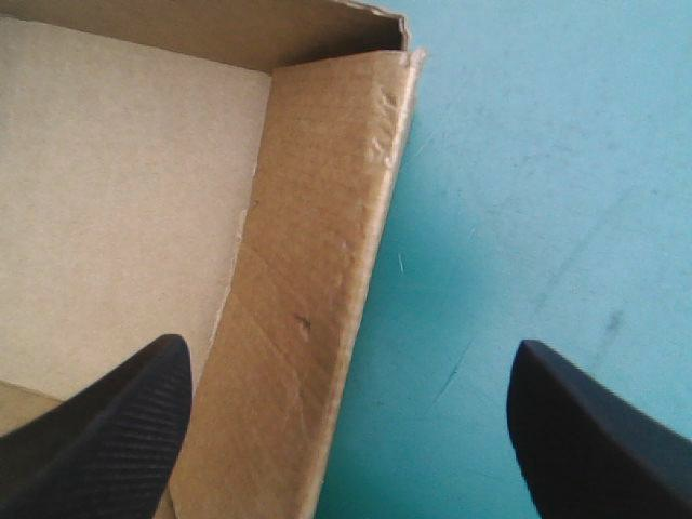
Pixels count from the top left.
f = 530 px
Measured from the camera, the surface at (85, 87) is 25.3cm away.
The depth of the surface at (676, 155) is 22.6cm.
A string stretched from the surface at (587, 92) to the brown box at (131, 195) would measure 20.9cm.
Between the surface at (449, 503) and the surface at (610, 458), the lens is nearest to the surface at (610, 458).
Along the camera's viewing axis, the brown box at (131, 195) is 25.3cm out.
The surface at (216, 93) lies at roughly 24.5cm from the camera.
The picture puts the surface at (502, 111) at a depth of 23.3cm.
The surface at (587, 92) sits 22.9cm from the camera.
